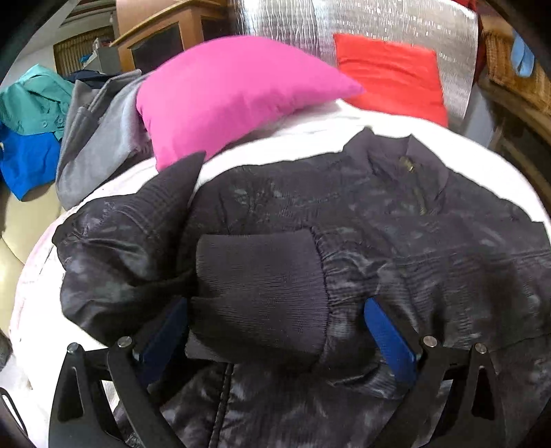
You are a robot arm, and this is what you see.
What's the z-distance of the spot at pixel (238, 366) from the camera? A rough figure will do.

about 12 cm

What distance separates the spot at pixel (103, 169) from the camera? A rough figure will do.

about 34 cm

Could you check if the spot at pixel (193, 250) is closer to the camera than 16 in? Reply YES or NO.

YES

